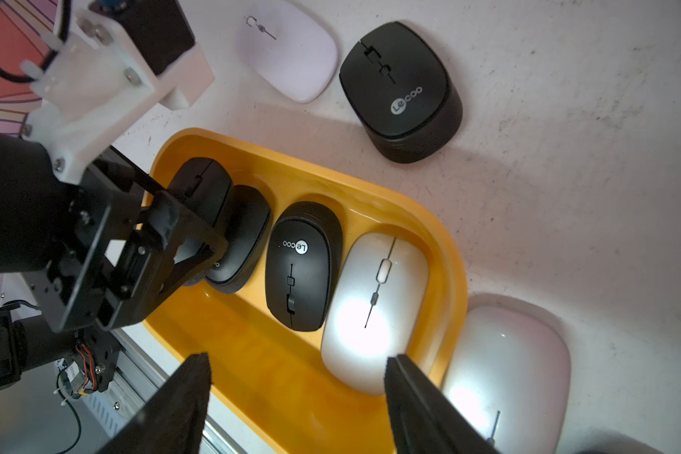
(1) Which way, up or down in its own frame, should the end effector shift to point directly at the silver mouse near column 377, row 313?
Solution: down
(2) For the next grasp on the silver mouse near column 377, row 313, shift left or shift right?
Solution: right
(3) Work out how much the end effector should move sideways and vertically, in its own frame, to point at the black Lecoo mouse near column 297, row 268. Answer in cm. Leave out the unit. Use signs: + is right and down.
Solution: -0.7, 3.1
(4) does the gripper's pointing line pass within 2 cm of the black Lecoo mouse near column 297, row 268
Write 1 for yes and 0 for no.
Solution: 0
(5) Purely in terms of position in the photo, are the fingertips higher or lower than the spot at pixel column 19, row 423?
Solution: higher
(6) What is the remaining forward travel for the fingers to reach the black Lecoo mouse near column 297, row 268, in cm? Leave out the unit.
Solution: 10.2
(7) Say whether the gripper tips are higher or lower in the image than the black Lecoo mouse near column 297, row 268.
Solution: lower
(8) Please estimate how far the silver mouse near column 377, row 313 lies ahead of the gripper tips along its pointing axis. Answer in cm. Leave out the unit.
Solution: 7.0
